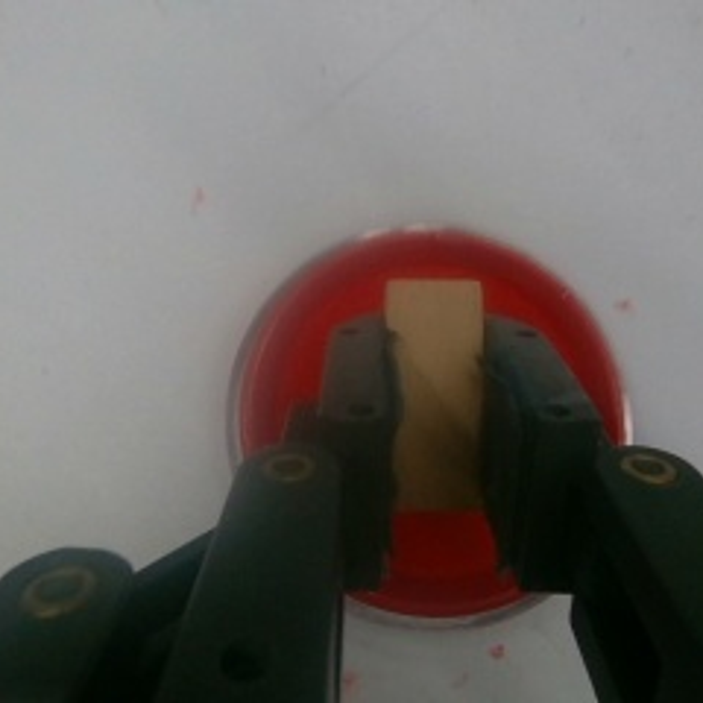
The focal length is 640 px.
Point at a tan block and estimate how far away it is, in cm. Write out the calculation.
Location: (434, 385)
Edges: (434, 279), (434, 511)
Apparent span = 511 - 279 = 232 px
Real span ≈ 3.6 cm
Distance from the camera = focal length · real span / apparent span = 640 · 3.6 / 232 = 9.9 cm
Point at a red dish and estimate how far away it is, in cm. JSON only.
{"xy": [434, 566], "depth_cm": 11.5}
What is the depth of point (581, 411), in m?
0.08
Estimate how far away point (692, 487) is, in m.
0.07
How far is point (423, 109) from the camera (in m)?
0.16
